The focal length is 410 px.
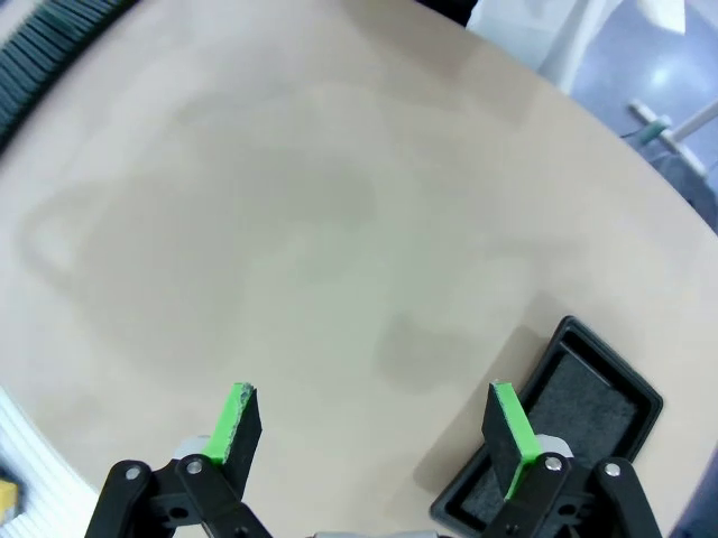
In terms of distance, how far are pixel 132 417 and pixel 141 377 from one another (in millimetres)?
39

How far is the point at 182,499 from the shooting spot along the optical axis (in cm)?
9.4

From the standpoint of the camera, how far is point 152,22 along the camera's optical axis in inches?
14.35

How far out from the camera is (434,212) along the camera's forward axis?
0.331 m

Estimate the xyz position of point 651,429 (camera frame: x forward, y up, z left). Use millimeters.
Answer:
(269, -133, -254)

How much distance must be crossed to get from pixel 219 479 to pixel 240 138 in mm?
311

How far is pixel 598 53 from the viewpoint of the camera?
125.7 cm

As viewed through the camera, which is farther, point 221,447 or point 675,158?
point 675,158

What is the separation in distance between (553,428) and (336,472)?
182mm

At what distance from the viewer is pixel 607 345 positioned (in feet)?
0.941

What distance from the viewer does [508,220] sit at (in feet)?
1.086

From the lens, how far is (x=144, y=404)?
0.987ft

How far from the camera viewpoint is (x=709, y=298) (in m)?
0.321

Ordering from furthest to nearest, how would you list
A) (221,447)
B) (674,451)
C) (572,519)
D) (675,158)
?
(675,158) → (674,451) → (221,447) → (572,519)

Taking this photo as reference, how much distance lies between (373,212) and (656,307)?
291 millimetres

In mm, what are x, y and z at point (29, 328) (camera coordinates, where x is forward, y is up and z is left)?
(307, -52, 336)

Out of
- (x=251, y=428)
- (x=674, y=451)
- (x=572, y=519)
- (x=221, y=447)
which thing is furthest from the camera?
(x=674, y=451)

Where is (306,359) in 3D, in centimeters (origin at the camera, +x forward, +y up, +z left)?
(31.0, -6.4, 4.3)

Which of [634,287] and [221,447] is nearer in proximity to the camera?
[221,447]

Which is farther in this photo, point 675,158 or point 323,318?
point 675,158

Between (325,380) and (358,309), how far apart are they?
0.061m

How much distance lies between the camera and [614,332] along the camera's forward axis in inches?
12.37

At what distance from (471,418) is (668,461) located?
0.764 feet
